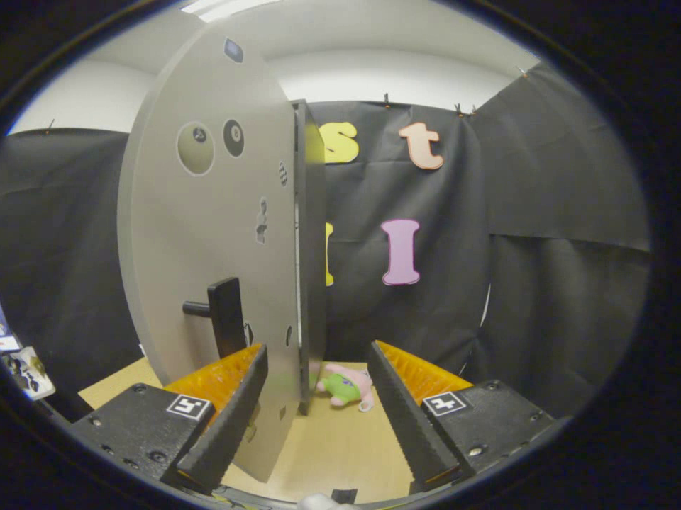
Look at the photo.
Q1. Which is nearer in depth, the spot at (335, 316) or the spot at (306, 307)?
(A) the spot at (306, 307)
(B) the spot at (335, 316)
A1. A

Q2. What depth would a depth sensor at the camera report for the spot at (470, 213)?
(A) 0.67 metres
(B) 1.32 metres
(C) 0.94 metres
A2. C

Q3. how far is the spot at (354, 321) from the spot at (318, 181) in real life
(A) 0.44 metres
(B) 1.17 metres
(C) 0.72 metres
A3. C

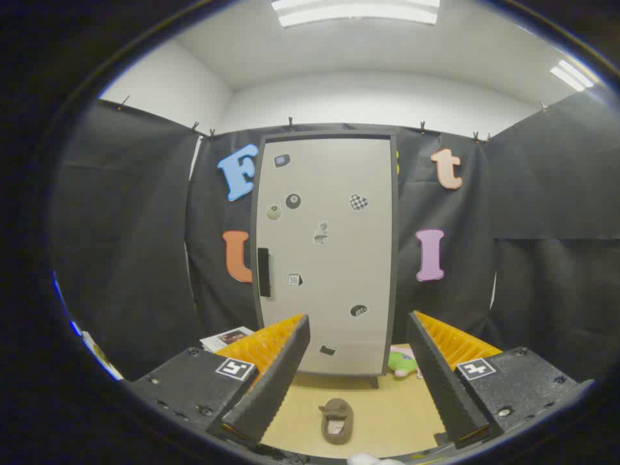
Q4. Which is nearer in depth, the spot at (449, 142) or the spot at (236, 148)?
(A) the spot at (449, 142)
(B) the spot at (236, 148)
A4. A

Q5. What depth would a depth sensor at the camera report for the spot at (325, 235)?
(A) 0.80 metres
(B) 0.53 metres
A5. B

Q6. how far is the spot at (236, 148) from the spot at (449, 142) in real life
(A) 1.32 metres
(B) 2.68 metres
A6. A

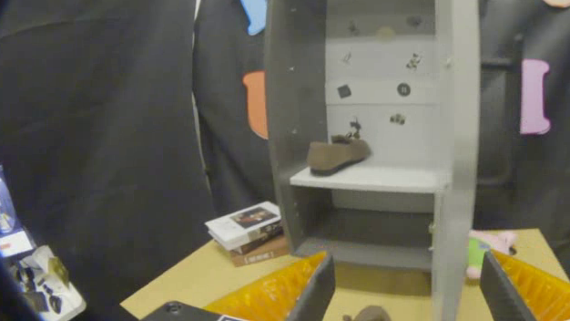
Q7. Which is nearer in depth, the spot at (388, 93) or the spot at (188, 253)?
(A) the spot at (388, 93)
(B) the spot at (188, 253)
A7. A

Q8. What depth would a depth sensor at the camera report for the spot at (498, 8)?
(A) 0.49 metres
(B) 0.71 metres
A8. B

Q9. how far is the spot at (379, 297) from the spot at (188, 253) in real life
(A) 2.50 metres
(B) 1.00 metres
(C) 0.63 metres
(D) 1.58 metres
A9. B

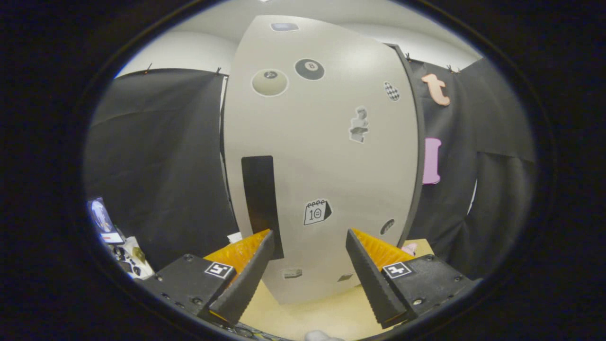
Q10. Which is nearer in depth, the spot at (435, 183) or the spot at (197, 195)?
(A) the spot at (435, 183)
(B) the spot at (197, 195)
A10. A

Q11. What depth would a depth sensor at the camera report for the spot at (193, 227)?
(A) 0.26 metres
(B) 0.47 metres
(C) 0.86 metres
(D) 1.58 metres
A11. C

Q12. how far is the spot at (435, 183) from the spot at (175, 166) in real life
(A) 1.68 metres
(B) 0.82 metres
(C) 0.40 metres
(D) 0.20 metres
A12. A

